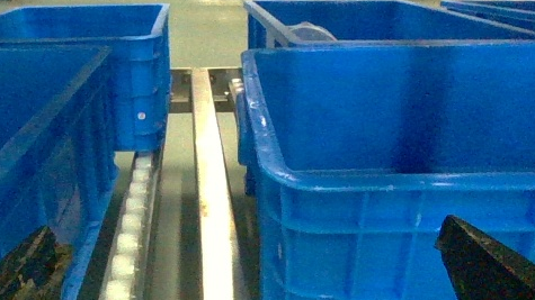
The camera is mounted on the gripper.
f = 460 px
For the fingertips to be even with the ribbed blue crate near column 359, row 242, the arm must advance 0.099 m.
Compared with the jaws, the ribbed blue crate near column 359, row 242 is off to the right.
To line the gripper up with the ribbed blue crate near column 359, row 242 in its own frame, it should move 0.070 m to the right and 0.096 m down.
